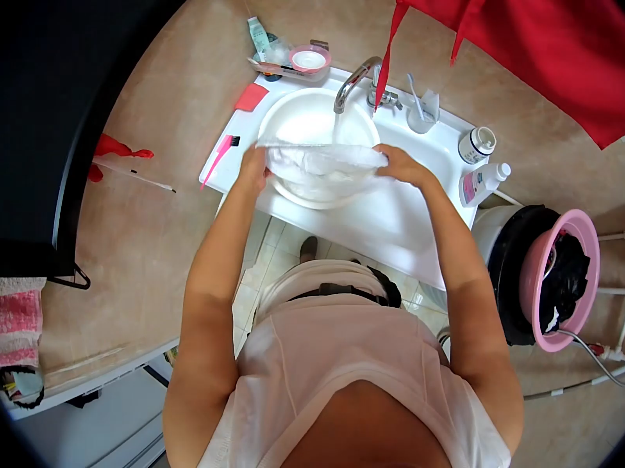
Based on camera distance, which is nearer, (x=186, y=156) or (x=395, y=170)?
(x=395, y=170)

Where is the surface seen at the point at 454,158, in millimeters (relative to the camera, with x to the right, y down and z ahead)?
(423, -222, 600)

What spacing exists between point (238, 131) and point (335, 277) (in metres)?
0.54

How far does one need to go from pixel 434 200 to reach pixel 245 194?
0.34m

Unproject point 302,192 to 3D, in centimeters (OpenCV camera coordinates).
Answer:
(-2.9, -12.0, 68.1)

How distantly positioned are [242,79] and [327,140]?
13.82 inches

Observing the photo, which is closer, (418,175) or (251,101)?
(418,175)

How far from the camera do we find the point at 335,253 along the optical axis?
4.642 feet

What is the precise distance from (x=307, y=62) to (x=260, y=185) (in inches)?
15.65

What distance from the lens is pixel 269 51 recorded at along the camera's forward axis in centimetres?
56.1

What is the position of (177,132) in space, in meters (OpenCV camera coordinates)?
(-0.346, -0.251, 0.496)

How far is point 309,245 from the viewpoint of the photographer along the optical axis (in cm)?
135.3

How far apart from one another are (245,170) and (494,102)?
0.65 m

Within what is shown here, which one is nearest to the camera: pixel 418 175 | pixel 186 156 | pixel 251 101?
pixel 418 175

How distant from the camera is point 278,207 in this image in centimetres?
65.3

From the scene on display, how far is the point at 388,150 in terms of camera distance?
1.555ft

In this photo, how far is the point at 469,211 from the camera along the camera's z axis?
0.59 meters

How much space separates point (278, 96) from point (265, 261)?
967 millimetres

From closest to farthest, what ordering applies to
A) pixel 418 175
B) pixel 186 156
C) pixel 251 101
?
pixel 418 175
pixel 186 156
pixel 251 101

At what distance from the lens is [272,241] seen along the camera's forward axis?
4.637 ft

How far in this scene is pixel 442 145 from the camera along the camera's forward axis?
0.61 meters

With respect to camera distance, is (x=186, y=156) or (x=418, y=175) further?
(x=186, y=156)

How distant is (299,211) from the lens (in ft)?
2.13
